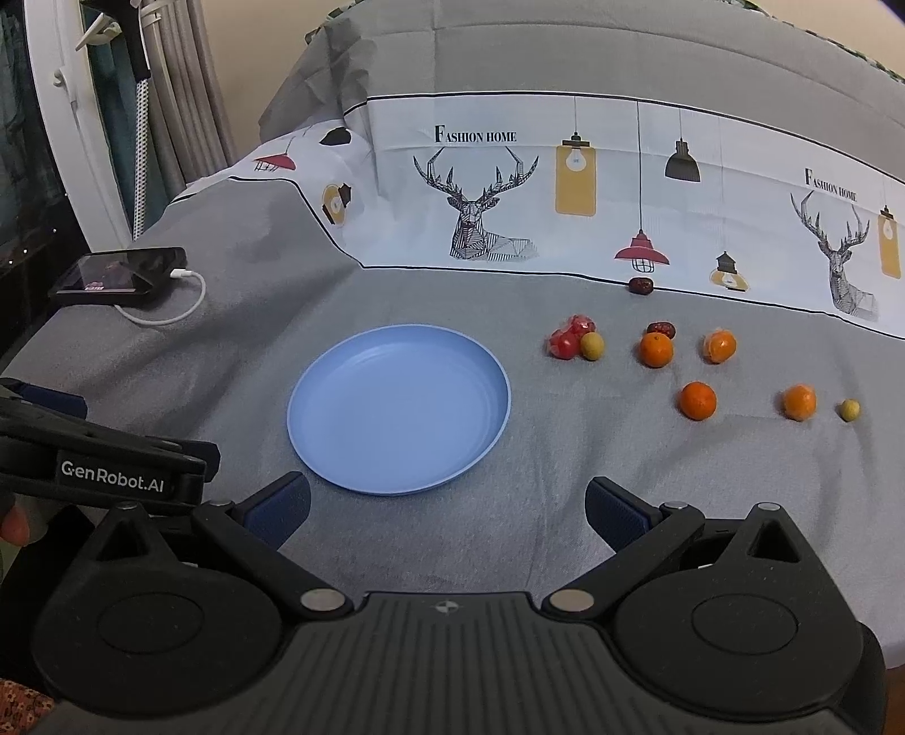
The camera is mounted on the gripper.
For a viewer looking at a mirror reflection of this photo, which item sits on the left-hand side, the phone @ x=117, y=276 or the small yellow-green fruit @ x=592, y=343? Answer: The small yellow-green fruit.
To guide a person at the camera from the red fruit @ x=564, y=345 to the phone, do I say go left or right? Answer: Left.
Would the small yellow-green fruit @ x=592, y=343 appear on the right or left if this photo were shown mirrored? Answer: Left.
